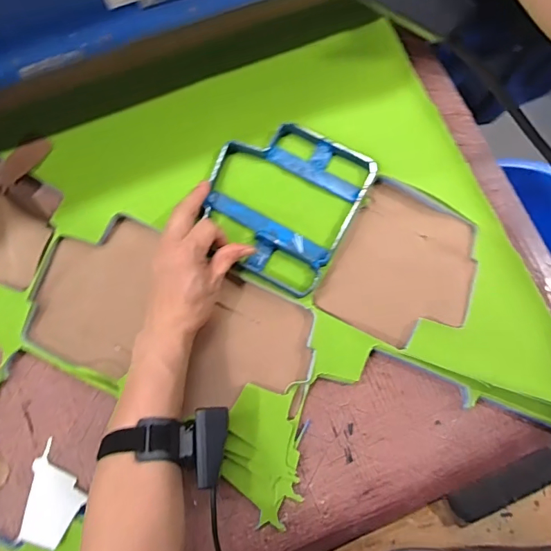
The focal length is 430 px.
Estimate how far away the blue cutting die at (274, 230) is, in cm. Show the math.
Edge pixels: (316, 133), (241, 270)
True span ≈ 17.7 cm
Span in pixels = √((316 - 241)² + (270 - 133)²) = 156 px
Depth = focal length × true span / span in pixels = 430 × 17.7 / 156 = 48.8 cm
